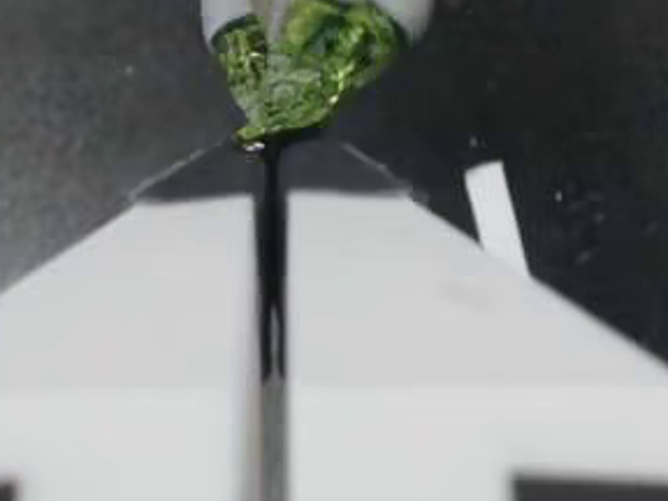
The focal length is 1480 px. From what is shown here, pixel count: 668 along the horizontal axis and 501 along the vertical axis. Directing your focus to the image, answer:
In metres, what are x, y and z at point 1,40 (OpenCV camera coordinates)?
(-0.093, -0.059, 0.410)

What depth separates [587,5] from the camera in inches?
14.55

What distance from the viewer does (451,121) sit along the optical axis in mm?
368

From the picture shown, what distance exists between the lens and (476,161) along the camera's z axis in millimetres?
363

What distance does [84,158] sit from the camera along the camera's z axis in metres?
0.391

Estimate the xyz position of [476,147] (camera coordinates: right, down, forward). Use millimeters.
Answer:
(35, -25, 364)

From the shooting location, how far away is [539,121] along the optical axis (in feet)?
1.189

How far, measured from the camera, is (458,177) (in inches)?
14.27

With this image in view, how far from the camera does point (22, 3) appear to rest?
41.2 centimetres

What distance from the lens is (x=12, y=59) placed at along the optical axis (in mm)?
407

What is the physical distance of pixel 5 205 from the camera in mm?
392

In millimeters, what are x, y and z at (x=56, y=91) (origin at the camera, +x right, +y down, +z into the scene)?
(-76, -43, 400)

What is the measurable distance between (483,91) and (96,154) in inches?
4.08

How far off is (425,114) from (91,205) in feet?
0.296
